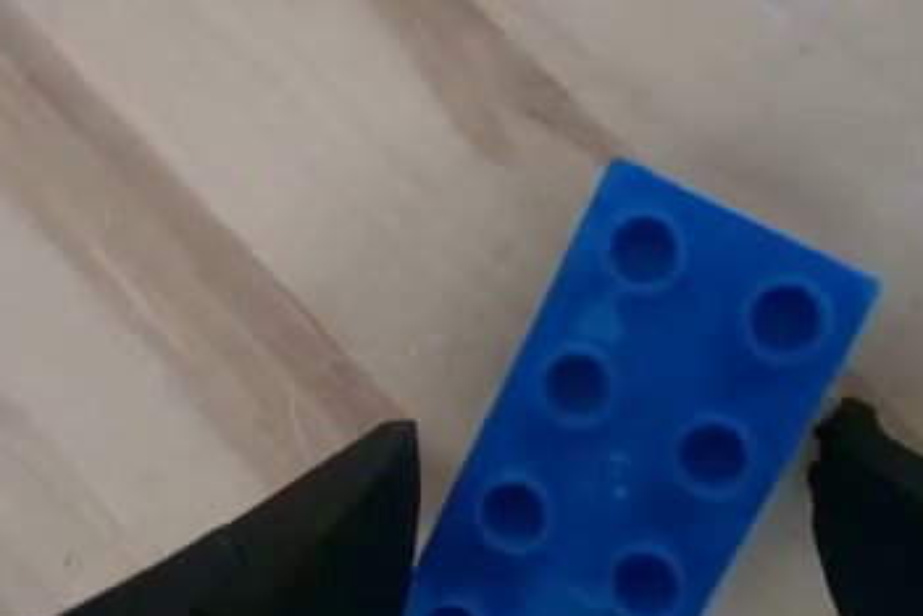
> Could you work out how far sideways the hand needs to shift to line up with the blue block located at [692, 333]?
0.6cm to the right
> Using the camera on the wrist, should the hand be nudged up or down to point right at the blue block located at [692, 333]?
up
